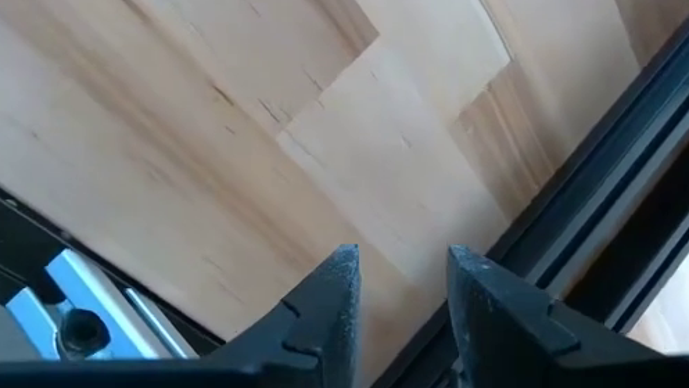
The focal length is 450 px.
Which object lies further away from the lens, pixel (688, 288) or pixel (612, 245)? pixel (688, 288)
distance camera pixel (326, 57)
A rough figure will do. 13 cm
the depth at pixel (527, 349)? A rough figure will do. 6 cm
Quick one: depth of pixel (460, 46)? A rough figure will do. 14 cm
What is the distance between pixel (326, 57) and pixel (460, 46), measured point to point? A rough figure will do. 5 cm
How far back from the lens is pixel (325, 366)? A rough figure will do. 6 cm
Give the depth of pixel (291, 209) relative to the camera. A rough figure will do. 13 cm
